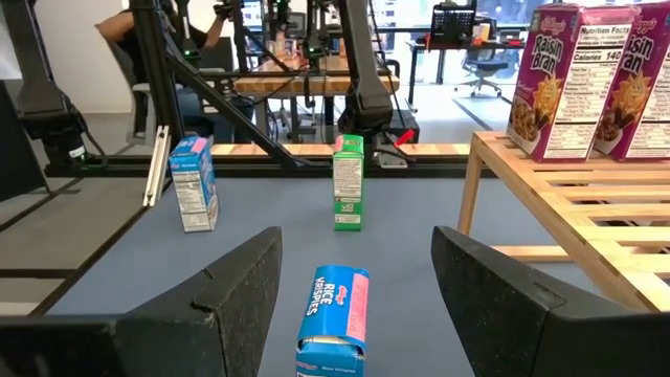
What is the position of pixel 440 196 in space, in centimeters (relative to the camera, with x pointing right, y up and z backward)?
(19.1, -1.9, -58.3)

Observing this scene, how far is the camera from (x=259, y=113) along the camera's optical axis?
1690mm

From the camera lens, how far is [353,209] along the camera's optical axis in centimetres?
47.8

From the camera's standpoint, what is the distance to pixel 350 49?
1.944ft

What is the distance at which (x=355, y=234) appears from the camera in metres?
0.489

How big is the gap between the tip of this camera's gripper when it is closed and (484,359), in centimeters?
4.6

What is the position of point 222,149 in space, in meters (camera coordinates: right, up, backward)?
(-0.250, 0.084, -0.791)

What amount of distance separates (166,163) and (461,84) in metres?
4.414

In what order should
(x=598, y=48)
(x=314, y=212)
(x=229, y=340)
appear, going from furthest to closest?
(x=314, y=212), (x=598, y=48), (x=229, y=340)

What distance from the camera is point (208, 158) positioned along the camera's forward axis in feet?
1.646

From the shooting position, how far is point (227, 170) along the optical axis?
0.669 meters

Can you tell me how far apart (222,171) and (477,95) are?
4347 mm

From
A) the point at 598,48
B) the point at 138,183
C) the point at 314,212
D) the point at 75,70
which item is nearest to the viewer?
the point at 598,48

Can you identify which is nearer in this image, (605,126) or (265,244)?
(265,244)

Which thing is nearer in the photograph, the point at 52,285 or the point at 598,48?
the point at 598,48

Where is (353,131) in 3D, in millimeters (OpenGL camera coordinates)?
(43, 99, -621)

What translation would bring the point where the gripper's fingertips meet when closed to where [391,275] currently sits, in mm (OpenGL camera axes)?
(64, -91, -301)

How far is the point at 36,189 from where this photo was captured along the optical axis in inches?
98.22

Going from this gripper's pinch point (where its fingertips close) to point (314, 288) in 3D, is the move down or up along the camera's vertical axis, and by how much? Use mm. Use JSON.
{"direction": "down", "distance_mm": 50}

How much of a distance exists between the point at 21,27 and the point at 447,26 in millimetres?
3784

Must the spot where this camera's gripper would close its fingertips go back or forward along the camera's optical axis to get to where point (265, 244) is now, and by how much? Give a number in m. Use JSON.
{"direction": "back", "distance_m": 0.021}

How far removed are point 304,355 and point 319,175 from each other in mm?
488

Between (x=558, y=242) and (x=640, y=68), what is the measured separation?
168 millimetres

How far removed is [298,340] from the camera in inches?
7.55

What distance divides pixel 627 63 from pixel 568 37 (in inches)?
2.90

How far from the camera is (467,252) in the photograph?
0.278 ft

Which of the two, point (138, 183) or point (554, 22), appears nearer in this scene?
point (554, 22)
